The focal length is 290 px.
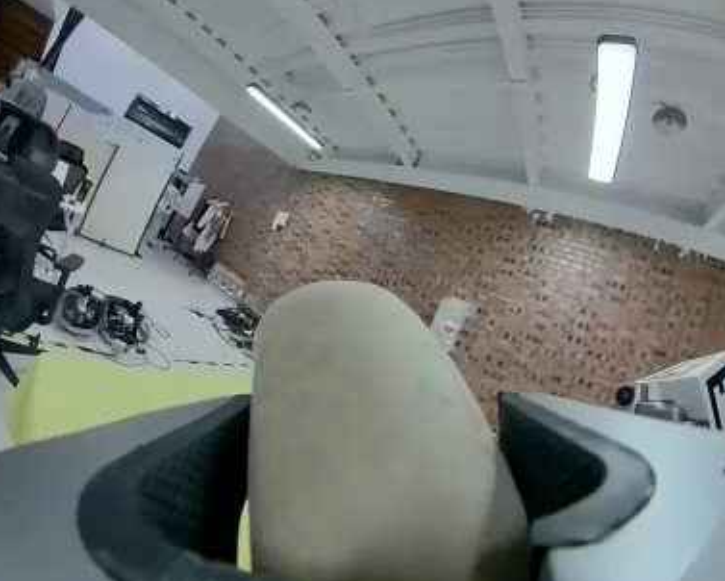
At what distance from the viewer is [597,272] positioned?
2.053 meters

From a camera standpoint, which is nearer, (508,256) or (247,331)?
(508,256)

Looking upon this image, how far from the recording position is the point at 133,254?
3.869m

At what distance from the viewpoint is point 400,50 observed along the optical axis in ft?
5.998

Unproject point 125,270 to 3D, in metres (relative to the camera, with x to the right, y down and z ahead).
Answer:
(-2.997, -0.189, 3.115)

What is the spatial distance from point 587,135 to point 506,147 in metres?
0.813

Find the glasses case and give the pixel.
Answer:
[377, 499]

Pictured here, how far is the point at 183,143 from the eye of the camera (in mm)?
6028

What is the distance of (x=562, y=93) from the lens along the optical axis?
4.949 feet

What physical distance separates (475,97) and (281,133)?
306.0 centimetres

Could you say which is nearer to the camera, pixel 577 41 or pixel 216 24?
pixel 577 41

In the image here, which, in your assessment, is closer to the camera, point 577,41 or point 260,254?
point 577,41

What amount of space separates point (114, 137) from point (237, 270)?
9.209 ft

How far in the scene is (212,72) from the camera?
111.60 inches

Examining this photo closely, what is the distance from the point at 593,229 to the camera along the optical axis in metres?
2.119

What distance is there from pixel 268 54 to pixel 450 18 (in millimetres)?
2111

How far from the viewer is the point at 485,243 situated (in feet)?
8.737

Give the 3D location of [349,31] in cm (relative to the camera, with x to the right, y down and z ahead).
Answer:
(-12.9, -207.2, 180.6)
